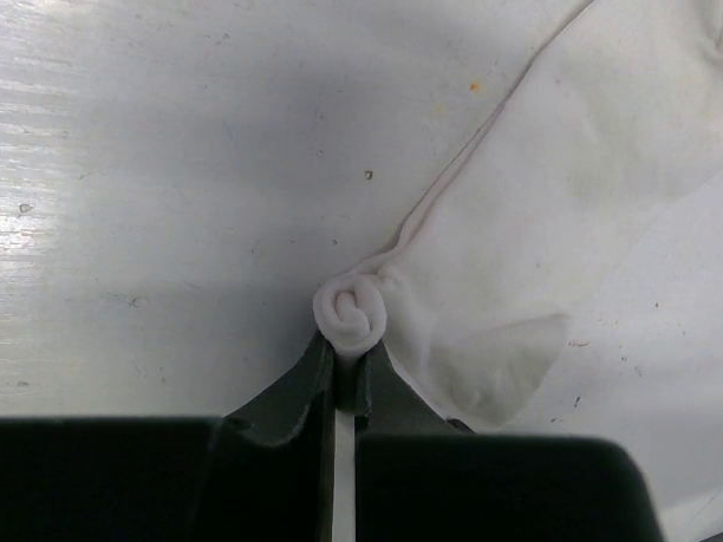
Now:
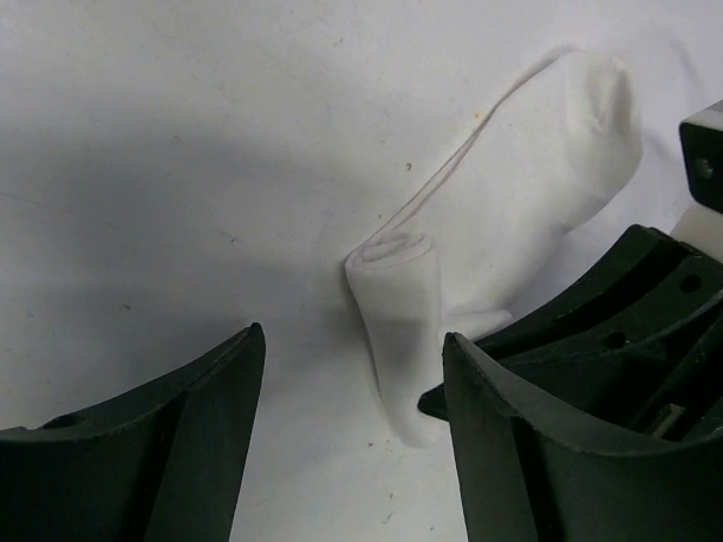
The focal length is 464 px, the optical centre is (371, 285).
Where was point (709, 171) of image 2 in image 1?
moved
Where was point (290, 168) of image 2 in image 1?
[188, 211]
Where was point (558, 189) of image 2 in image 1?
[635, 157]
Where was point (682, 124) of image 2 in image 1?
moved
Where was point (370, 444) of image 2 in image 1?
hidden
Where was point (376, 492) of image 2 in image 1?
hidden
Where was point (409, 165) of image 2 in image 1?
[369, 173]
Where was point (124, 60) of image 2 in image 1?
out of view
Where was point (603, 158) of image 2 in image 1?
[722, 97]
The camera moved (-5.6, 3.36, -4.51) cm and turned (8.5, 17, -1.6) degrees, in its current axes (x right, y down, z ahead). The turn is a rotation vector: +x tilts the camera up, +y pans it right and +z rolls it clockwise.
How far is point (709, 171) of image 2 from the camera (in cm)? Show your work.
In image 1: it moved, so can't triangulate
Depth by eye ~ 18.9 cm
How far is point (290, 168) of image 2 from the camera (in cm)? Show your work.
In image 1: (188, 211)
Lens distortion: small
Without the rotation = (188, 211) rotated by (-8.5, -17, 1.6) degrees = (8, 266)
Parallax in x = 8 - 290 = -282 px
Pixels from centre = 8 - 371 = -363 px
Depth = (focal length * move right - pixels from centre * move ahead) / parallax = (464 * (-5.6) - (-363) * (-4.51)) / (-282) = (-2598.4 - 1637.13) / (-282) = -4235.53 / (-282) = 15.0 cm
